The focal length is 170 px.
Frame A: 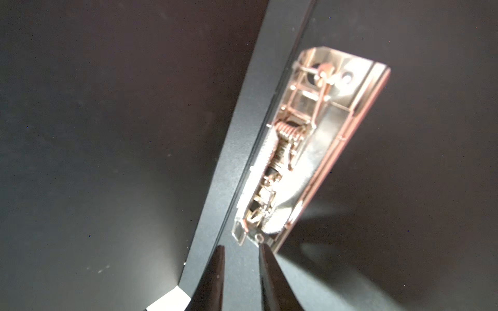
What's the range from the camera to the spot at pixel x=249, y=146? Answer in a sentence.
The spot at pixel x=249, y=146 sits 9.0 centimetres from the camera.
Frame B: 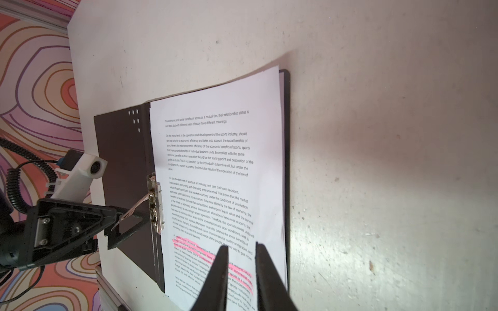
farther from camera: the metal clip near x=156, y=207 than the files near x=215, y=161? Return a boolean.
true
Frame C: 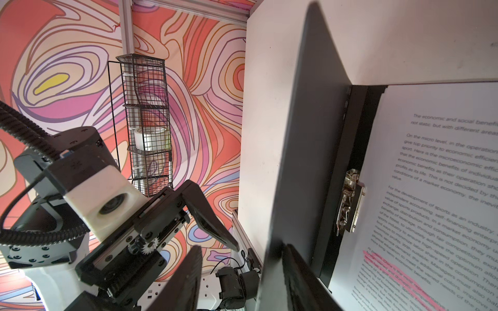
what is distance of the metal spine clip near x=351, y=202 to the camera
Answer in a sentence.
The metal spine clip near x=351, y=202 is at a depth of 25.1 centimetres.
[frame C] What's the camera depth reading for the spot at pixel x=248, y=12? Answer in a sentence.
The distance from the camera to the spot at pixel x=248, y=12 comes out to 60.7 centimetres.
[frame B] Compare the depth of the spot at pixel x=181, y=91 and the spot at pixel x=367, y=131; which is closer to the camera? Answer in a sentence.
Looking at the spot at pixel x=181, y=91 and the spot at pixel x=367, y=131, what sits nearer the lens is the spot at pixel x=367, y=131.
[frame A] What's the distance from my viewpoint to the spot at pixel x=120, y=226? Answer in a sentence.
Seen from the camera, the spot at pixel x=120, y=226 lies at a depth of 8.3 centimetres.
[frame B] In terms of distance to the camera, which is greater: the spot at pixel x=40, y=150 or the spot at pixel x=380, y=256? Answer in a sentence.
Of the spot at pixel x=40, y=150 and the spot at pixel x=380, y=256, the one sitting further away is the spot at pixel x=40, y=150.
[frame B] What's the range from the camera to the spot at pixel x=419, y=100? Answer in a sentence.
Relative to the camera, the spot at pixel x=419, y=100 sits at a depth of 10.4 centimetres.
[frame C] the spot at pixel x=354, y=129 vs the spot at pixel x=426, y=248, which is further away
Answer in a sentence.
Checking the spot at pixel x=354, y=129 against the spot at pixel x=426, y=248, the farther from the camera turns out to be the spot at pixel x=354, y=129.
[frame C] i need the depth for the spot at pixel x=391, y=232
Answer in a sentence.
The distance from the camera to the spot at pixel x=391, y=232 comes out to 20.6 centimetres.
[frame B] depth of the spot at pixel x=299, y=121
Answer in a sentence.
The camera sees the spot at pixel x=299, y=121 at a depth of 14.5 centimetres.
